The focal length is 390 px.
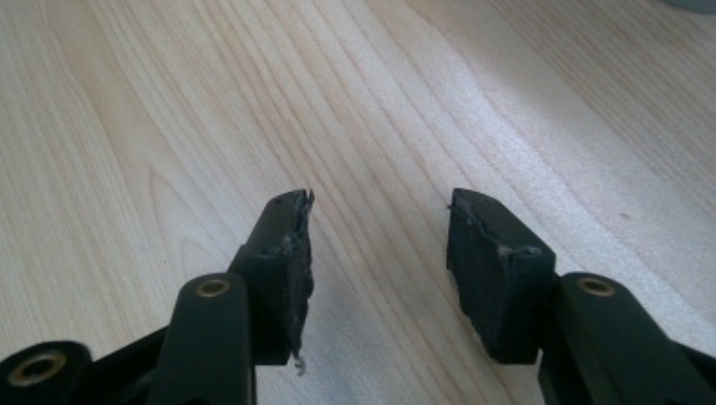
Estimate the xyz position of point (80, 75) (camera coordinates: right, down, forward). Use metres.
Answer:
(-0.122, -0.056, 0.168)

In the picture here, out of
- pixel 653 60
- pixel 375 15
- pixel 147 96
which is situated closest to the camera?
pixel 653 60

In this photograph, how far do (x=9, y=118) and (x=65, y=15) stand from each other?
0.05m

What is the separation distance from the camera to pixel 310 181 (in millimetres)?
131

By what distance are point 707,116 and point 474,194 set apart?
65 millimetres

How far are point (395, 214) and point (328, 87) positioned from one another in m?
0.05

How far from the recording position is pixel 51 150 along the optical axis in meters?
0.17

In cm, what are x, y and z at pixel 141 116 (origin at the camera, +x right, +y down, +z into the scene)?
(-8.7, -3.4, 15.5)

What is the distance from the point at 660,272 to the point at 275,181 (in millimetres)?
113

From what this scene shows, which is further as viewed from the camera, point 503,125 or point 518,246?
point 503,125

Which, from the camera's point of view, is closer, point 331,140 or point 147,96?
point 331,140

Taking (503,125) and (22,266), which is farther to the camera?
(22,266)

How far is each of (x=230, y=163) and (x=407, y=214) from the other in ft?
0.22

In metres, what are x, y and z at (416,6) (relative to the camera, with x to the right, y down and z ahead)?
(0.019, -0.065, 0.130)

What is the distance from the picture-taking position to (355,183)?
126mm

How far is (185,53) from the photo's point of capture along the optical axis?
0.502ft

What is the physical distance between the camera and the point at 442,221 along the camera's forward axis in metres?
0.12

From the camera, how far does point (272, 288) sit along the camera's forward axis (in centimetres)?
7.2

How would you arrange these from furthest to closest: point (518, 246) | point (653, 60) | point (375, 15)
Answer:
point (375, 15) > point (653, 60) > point (518, 246)

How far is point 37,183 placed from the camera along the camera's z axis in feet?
0.54

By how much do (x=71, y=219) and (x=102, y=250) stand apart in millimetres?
22

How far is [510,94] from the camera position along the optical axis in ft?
0.39

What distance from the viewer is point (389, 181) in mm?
123
